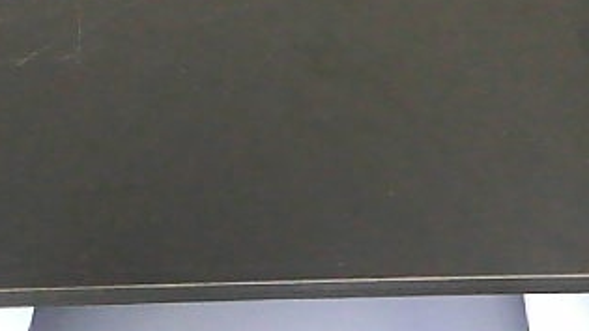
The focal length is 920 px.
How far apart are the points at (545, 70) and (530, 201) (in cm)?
10.5
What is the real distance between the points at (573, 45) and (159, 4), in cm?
30.5
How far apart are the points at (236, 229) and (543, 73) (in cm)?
23.5
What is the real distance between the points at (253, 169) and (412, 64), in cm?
13.8
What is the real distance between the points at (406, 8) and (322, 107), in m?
0.111
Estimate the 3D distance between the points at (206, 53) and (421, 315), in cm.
80.7
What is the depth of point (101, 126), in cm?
61.7
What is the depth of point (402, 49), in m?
0.663
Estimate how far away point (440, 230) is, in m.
0.566
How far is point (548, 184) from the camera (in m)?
0.589
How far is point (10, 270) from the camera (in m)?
0.555
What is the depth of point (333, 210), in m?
0.576
